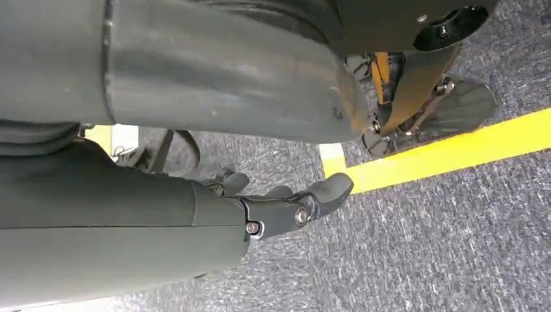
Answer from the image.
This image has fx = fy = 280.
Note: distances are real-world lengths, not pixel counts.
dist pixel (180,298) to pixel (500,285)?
Around 39.8 in.
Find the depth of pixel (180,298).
Maybe 42.1 in.
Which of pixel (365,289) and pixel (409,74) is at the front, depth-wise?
Pixel (409,74), I think.
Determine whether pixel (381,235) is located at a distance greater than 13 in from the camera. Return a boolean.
true
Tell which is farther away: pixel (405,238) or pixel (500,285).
Pixel (405,238) is deeper.
